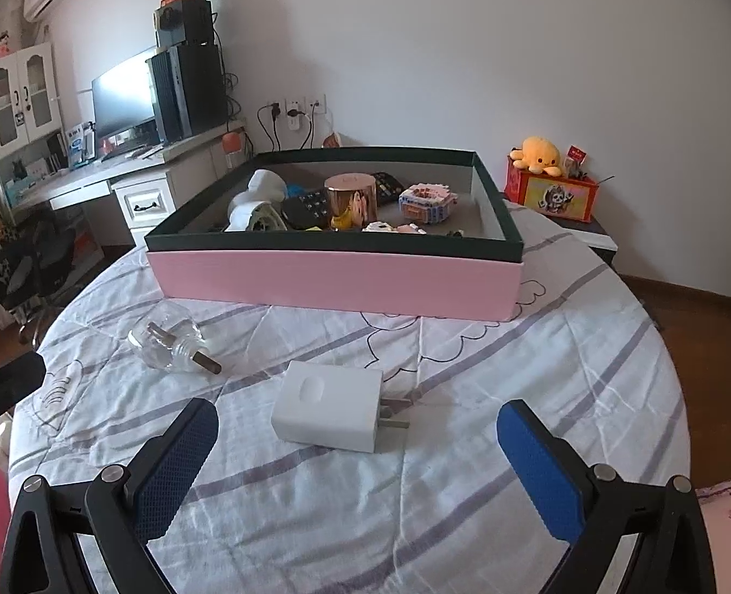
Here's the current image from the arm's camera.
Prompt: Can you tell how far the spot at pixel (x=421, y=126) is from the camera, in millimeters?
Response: The spot at pixel (x=421, y=126) sits about 1153 millimeters away.

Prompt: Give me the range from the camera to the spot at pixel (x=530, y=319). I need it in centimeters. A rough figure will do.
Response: That's 21 centimeters.

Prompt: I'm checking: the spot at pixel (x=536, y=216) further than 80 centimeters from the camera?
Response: No

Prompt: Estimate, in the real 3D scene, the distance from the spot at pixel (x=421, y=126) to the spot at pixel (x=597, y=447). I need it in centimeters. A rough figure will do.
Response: They're about 126 centimeters apart.

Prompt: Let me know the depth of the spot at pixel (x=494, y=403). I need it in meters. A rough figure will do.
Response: 0.16 meters or so.

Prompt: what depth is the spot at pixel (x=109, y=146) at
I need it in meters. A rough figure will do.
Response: Roughly 1.30 meters.

